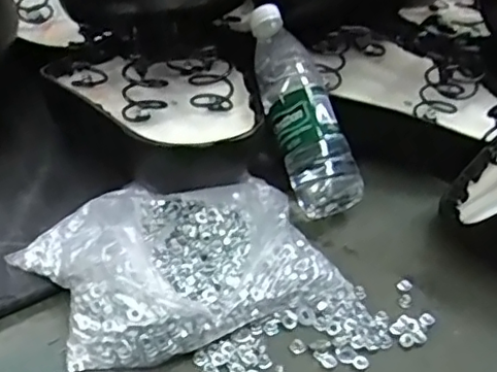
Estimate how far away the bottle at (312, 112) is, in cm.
64.7
